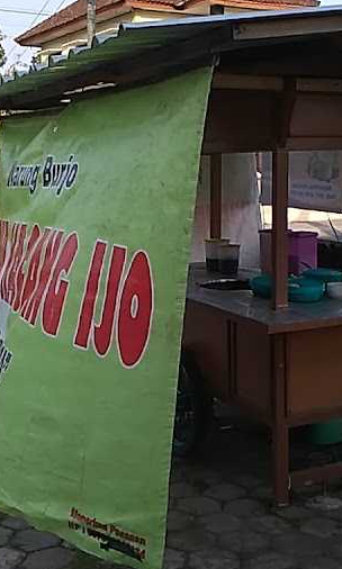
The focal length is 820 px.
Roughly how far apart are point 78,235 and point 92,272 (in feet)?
0.74

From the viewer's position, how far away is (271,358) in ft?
13.4

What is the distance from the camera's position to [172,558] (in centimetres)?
365

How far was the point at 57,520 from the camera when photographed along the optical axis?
115 inches

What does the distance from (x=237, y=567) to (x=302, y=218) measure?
18118 mm

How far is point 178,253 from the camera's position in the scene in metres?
2.47

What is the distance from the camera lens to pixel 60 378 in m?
3.01

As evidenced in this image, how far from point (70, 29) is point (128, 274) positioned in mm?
21277

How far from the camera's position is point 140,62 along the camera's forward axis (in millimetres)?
3076

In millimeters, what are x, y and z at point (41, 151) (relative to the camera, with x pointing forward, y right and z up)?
(3751, -589, 605)

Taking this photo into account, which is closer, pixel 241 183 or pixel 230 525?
pixel 230 525

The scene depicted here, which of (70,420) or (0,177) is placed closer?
(70,420)

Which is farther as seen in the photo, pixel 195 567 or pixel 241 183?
pixel 241 183

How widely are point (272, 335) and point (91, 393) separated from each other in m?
1.44

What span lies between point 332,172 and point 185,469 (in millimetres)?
2275

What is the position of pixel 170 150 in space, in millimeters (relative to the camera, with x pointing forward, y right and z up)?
(2602, -2, 426)

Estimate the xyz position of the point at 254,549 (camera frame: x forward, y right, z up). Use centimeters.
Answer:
(371, 38, -119)

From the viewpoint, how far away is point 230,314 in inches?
160

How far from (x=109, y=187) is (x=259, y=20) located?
79 cm

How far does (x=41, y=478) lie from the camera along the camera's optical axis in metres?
3.04

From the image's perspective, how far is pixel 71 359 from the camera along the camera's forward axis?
2960 mm

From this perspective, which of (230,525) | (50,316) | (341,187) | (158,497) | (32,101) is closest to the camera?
(158,497)

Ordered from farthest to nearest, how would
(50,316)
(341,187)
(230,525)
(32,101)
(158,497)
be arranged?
1. (341,187)
2. (32,101)
3. (230,525)
4. (50,316)
5. (158,497)
